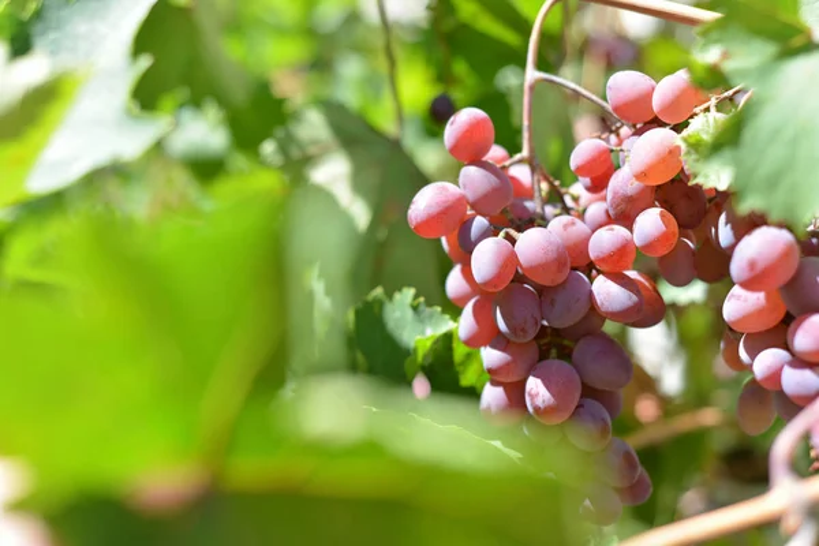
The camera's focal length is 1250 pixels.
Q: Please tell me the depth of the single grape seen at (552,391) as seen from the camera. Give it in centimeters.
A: 41.8 centimeters
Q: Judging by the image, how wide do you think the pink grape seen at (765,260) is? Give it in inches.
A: 0.7 inches
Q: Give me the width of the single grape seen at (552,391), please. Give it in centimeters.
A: 1.8 centimeters
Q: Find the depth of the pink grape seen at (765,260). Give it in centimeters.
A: 37.8 centimeters
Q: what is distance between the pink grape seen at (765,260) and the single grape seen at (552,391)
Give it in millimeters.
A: 84 millimeters
